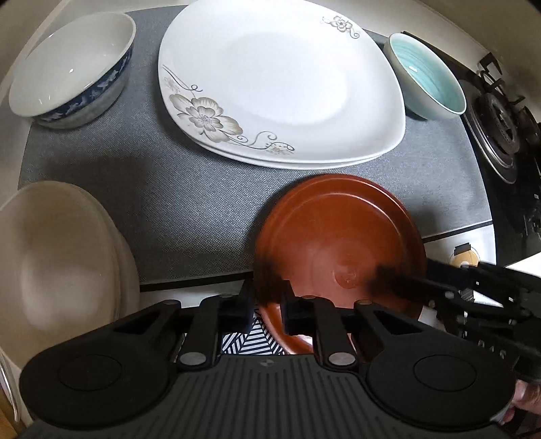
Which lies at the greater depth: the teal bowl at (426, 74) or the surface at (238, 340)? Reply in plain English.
That's the teal bowl at (426, 74).
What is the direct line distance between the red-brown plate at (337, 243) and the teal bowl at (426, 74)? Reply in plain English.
Close to 266 millimetres.
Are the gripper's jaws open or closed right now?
The gripper's jaws are open.
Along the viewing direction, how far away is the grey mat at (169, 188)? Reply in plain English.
Looks like 163 millimetres.
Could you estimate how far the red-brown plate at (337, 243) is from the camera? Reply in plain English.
Looks like 173 millimetres.
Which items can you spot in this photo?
I can see white floral plates, a red-brown dish, a teal-lined bowl, a white bowl with a blue band, stacked off-white bowls, a grey mat, part of a stove and a black gripper.
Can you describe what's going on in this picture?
A black gripper is positioned at a red-brown dish on a kitchen surface, with plates and bowls around it on and beside a grey mat.
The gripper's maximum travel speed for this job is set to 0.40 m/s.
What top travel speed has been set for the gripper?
0.40 m/s
